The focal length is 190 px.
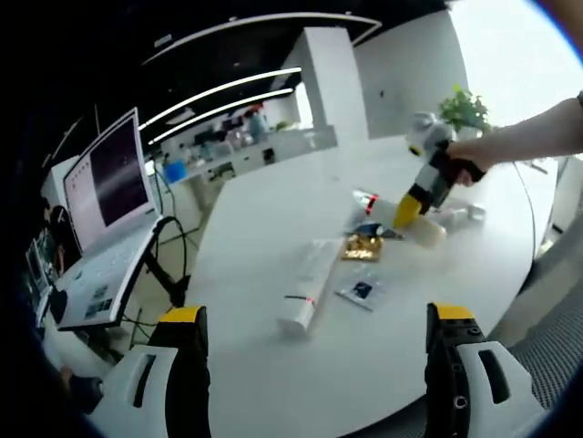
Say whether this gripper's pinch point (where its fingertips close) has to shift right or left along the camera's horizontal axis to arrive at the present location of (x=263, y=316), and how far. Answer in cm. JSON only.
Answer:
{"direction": "left", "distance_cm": 6.1}

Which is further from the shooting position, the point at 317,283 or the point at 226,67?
the point at 226,67

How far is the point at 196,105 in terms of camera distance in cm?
342.0

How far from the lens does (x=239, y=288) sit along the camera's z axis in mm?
290

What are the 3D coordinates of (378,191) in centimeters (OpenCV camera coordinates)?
(17.9, -8.9, 48.3)

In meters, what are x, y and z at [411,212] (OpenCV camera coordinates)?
(0.134, -0.017, 0.233)

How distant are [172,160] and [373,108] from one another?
4.819 m

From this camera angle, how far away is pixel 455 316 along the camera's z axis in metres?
0.073

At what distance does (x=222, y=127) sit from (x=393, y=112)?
12.742ft

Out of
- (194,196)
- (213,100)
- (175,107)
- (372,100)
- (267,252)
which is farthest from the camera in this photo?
(213,100)

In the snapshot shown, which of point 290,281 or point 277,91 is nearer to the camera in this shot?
point 290,281

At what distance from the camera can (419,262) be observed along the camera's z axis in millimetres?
253

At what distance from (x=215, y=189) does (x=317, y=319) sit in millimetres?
3514

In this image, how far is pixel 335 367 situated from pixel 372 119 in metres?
3.595

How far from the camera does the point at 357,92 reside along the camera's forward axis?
2328mm

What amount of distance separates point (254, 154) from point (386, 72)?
7.810ft

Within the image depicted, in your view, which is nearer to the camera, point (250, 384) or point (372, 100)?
point (250, 384)

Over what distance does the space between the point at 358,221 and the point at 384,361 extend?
0.272 m

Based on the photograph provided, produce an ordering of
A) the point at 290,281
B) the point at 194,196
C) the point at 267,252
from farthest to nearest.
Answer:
the point at 194,196 > the point at 267,252 > the point at 290,281

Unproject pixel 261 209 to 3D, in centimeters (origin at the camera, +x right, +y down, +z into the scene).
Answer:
(-13.9, -4.5, 54.5)

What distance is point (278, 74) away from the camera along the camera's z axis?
357.9 cm

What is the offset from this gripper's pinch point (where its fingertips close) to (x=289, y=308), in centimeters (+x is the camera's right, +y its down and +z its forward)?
(-2.2, 4.7, 8.5)

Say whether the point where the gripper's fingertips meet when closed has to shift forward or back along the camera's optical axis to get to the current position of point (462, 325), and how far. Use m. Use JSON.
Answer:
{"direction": "back", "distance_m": 0.060}

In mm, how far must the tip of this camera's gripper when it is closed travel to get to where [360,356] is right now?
111

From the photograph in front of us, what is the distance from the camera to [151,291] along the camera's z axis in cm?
143.0

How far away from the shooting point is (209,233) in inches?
19.40

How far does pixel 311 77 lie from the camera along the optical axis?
86.59 inches
